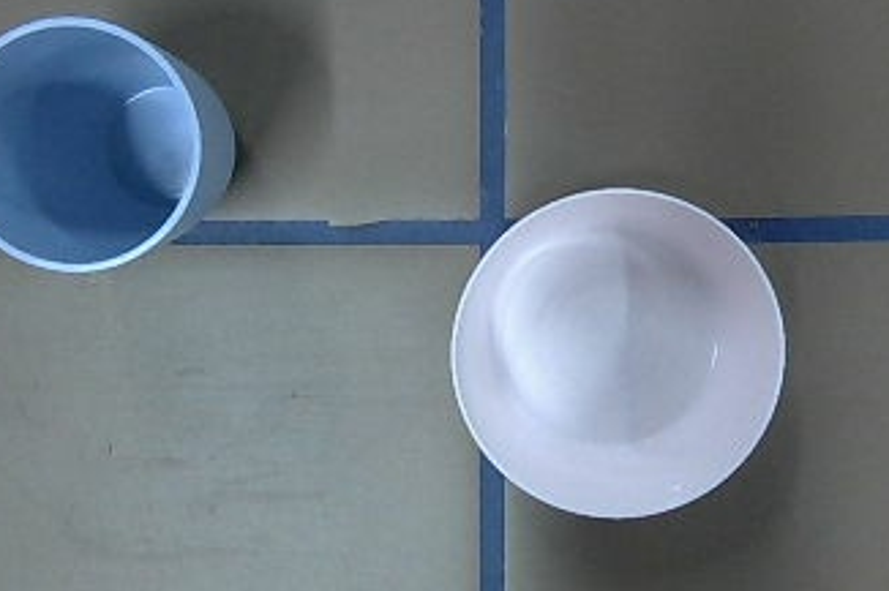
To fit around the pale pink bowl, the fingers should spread 4.7 in.
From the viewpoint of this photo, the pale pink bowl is 19.3 in away.
